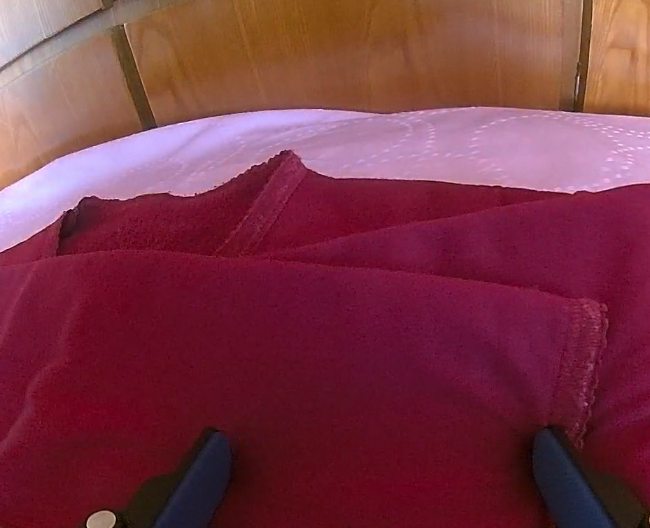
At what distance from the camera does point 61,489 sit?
106mm

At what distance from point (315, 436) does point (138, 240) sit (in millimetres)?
144

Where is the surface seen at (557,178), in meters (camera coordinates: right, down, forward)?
(0.130, -0.053, 0.217)

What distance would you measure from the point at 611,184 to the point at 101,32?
421mm

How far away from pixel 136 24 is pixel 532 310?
1.262 feet

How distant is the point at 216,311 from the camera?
13.8 centimetres

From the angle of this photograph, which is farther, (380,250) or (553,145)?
(553,145)

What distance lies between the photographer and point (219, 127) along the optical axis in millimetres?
350

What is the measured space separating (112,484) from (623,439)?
148mm

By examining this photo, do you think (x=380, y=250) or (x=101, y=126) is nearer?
(x=380, y=250)

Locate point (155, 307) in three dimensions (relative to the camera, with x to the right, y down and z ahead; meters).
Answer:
(-0.061, 0.014, 0.146)

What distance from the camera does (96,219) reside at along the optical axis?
0.23 meters

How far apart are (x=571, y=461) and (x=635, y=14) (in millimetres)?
407

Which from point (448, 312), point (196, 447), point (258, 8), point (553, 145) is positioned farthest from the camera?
point (258, 8)

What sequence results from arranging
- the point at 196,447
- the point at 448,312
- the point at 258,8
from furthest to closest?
the point at 258,8, the point at 448,312, the point at 196,447

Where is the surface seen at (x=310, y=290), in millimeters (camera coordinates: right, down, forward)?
(-5, 8, 133)

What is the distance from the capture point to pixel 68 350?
14.3 centimetres

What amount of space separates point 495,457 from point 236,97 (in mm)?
359

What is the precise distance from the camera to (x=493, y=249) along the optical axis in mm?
136

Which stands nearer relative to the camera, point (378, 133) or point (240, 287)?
point (240, 287)

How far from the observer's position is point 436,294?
0.402 feet

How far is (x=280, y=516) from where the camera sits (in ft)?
0.31

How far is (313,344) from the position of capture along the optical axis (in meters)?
0.12
